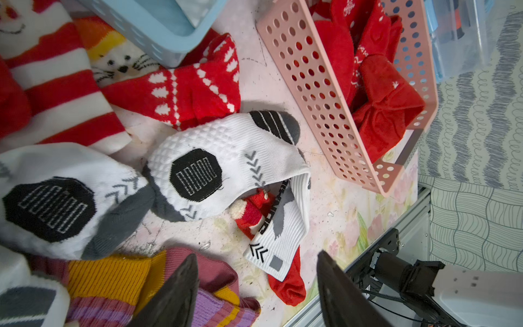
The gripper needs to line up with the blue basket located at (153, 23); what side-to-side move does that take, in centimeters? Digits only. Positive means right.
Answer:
-5.8
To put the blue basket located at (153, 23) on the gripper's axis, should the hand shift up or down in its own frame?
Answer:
up
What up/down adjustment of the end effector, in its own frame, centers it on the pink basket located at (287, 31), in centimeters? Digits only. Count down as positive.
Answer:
-11.3
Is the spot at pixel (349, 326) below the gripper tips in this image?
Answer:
yes
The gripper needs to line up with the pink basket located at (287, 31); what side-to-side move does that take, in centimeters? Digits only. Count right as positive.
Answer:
3.1
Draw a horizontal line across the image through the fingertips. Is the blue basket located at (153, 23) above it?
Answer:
yes
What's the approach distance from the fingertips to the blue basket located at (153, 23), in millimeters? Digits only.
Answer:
61
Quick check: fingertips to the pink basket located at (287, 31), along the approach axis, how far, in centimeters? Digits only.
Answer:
16.6
